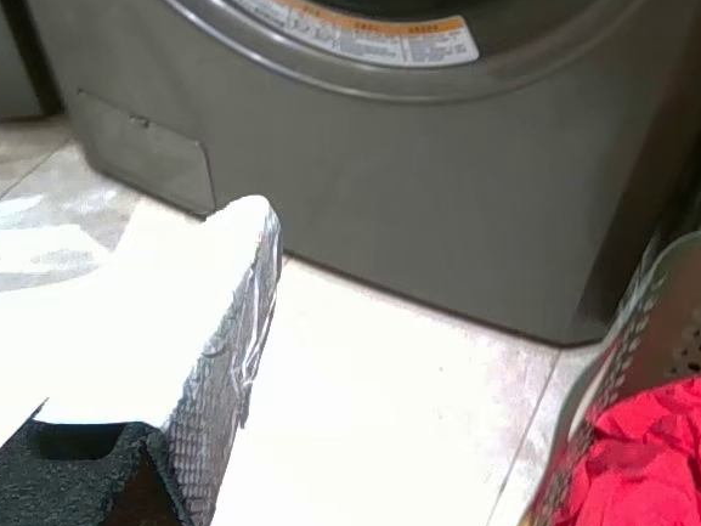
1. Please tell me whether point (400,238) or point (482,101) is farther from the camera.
Point (400,238)
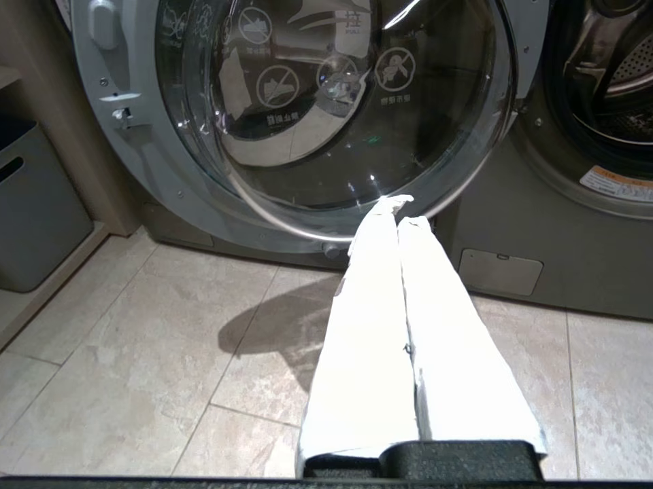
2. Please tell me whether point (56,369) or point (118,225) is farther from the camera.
Point (118,225)
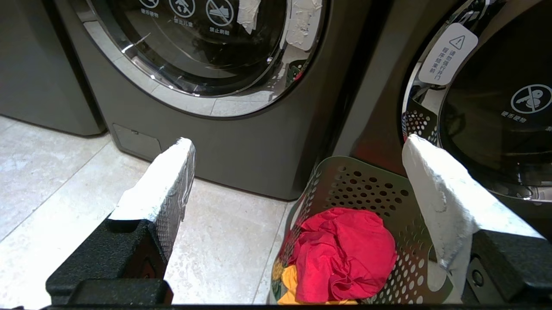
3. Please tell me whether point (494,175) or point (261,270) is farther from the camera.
Point (261,270)
